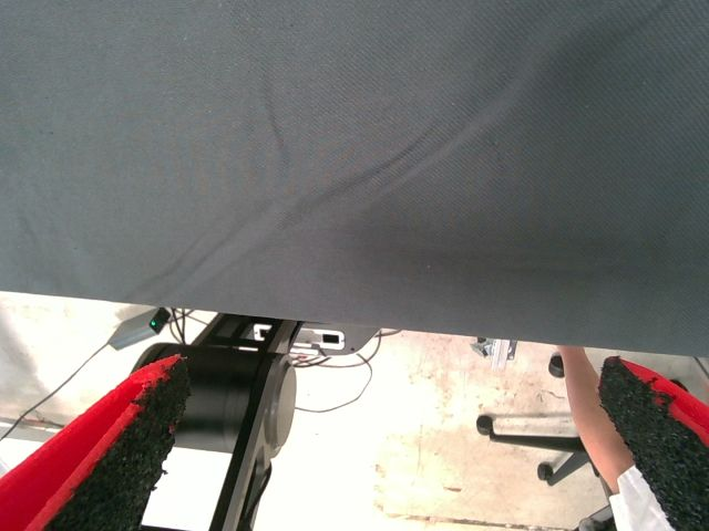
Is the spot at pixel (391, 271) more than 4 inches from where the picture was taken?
Yes

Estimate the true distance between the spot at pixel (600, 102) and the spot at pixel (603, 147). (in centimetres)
1.6 centimetres

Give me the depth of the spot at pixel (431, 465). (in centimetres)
176.7 centimetres

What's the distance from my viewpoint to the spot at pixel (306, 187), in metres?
0.162 metres

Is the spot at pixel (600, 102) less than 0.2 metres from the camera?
Yes

